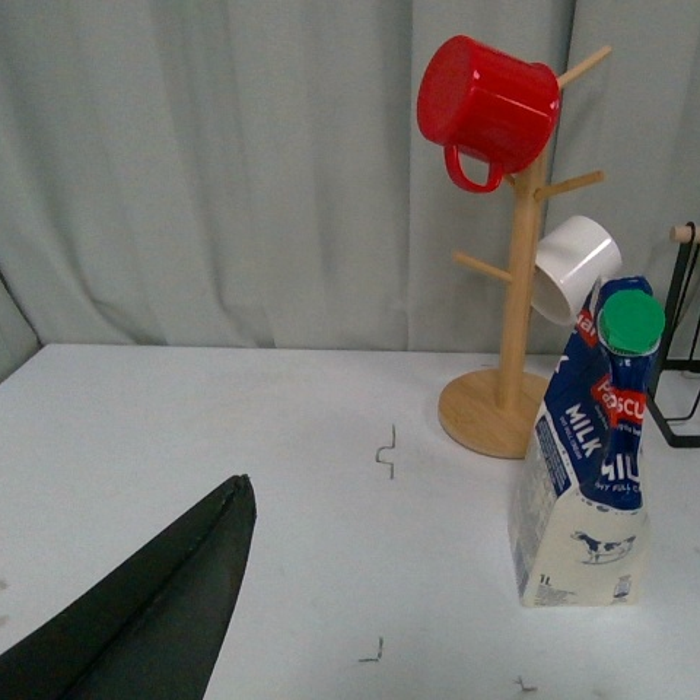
Someone named the side of the cup at column 484, row 102 that the green cap at column 630, row 321 is on and got it right. Which side did they name, right or left?
(a) right
(b) left
(a)
Cutting the print down the middle and keeping only the right piece, would you still have most of the cup at column 484, row 102?
(a) no
(b) yes
(b)
If the photo were rotated 90 degrees clockwise, which would be further left: the cup at column 484, row 102 or the green cap at column 630, row 321?
(a) the cup
(b) the green cap
(b)
